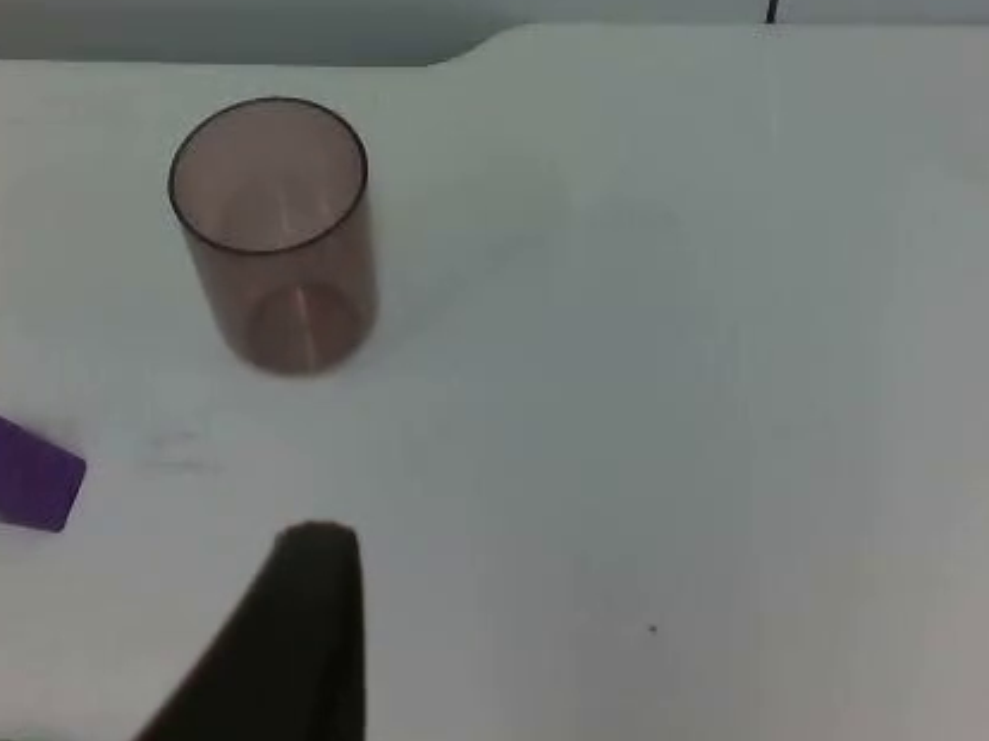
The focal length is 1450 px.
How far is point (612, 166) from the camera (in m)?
0.632
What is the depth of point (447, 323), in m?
0.587
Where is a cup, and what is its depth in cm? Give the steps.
Location: (271, 178)
Edge pixels: (262, 99), (281, 371)
Size in the image = √((281 − 262)² + (371 − 99)²) = 273 px
Real size ≈ 10.6 cm
Depth = focal length × real size ÷ size in the image = 1450 × 10.6 ÷ 273 = 56.3 cm
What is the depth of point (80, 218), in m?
0.630
